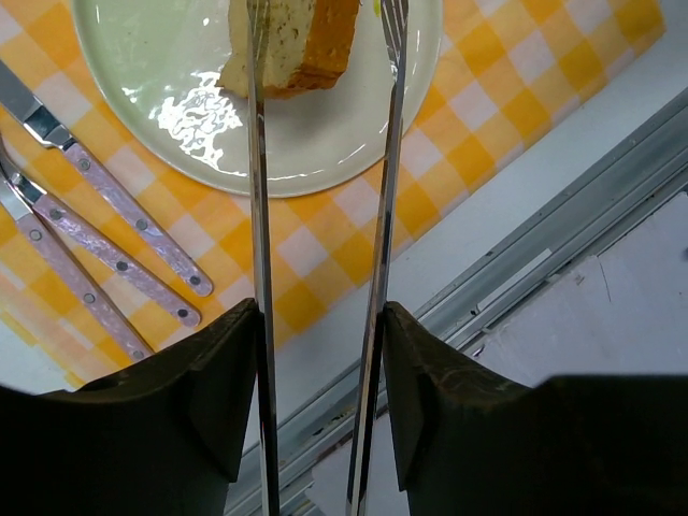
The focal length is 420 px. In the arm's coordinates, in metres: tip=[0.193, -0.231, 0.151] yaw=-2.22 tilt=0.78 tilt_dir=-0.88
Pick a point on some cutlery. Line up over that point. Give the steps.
Cutlery: at (17, 99)
Going straight down, the gripper lands at: (285, 262)
Offset right in the picture: about -0.149 m
Offset up in the picture: about 0.095 m
Picture right, in the arm's axes = (cos(yaw), sin(yaw)) = (cos(-2.22), sin(-2.22)) = (-0.605, -0.797)
Picture up, in the arm's axes = (-sin(yaw), cos(yaw)) = (0.797, -0.605)
Move = offset right * picture right + offset up * picture up = -0.149 * (-0.605, -0.797) + 0.095 * (0.797, -0.605) = (0.166, 0.061) m
New position = tip + move = (0.193, -0.231) + (0.166, 0.061) = (0.359, -0.170) m
Distance to move = sqrt(0.166^2 + 0.061^2) = 0.177 m
Lined up before moving (within 0.02 m)? 0.177 >= 0.02, so no
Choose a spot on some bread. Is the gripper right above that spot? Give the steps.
Bread: at (312, 31)
Going straight down, the gripper lands at: (285, 262)
Offset right in the picture: about 0.002 m
Offset up in the picture: about 0.106 m
Picture right, in the arm's axes = (cos(yaw), sin(yaw)) = (cos(-2.22), sin(-2.22)) = (-0.605, -0.797)
Picture up, in the arm's axes = (-sin(yaw), cos(yaw)) = (0.797, -0.605)
Move = offset right * picture right + offset up * picture up = 0.002 * (-0.605, -0.797) + 0.106 * (0.797, -0.605) = (0.083, -0.066) m
New position = tip + move = (0.193, -0.231) + (0.083, -0.066) = (0.276, -0.297) m
Distance to move = sqrt(0.083^2 + (-0.066)^2) = 0.106 m
Lined up (within 0.02 m)? 0.106 >= 0.02, so no
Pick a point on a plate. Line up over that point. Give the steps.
Plate: at (156, 54)
Going straight down, the gripper lands at: (285, 262)
Offset right in the picture: about -0.073 m
Offset up in the picture: about 0.123 m
Picture right, in the arm's axes = (cos(yaw), sin(yaw)) = (cos(-2.22), sin(-2.22)) = (-0.605, -0.797)
Picture up, in the arm's axes = (-sin(yaw), cos(yaw)) = (0.797, -0.605)
Move = offset right * picture right + offset up * picture up = -0.073 * (-0.605, -0.797) + 0.123 * (0.797, -0.605) = (0.142, -0.016) m
New position = tip + move = (0.193, -0.231) + (0.142, -0.016) = (0.335, -0.247) m
Distance to move = sqrt(0.142^2 + (-0.016)^2) = 0.143 m
Lined up before moving (within 0.02 m)? 0.143 >= 0.02, so no
